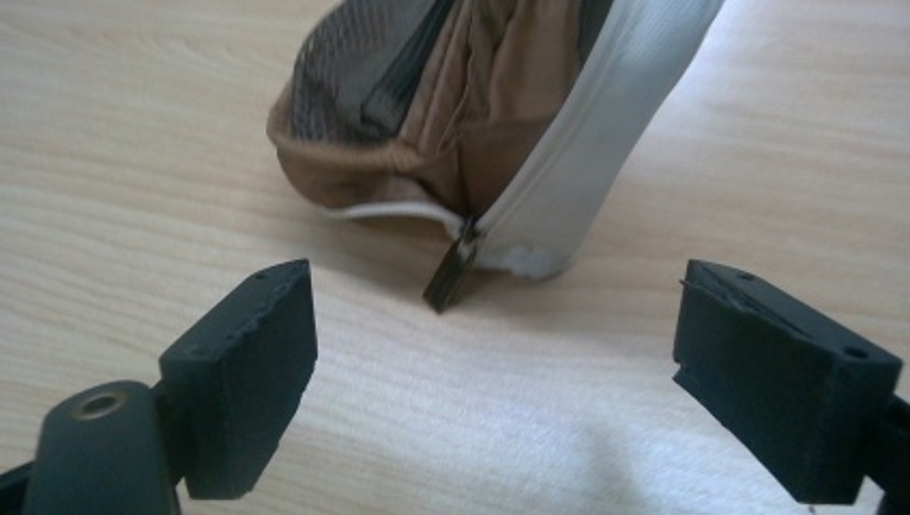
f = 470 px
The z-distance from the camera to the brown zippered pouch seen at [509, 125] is five inches.
